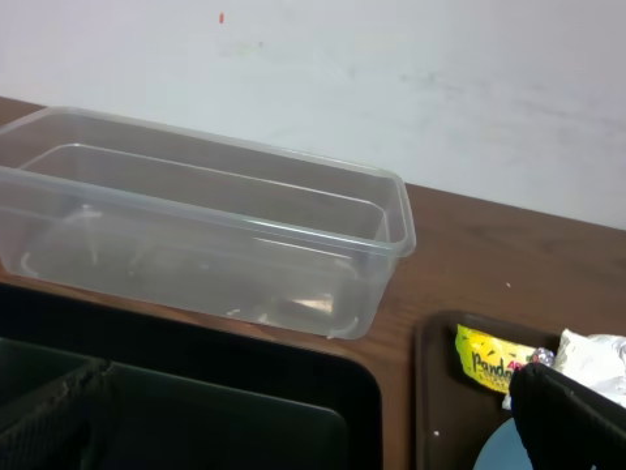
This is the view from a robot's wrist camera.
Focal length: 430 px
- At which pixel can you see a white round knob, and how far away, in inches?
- I don't see the white round knob anywhere in the frame.
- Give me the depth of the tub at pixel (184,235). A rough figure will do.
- 11 in
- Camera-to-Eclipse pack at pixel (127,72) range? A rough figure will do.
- I can't tell, because I don't see any Eclipse pack.
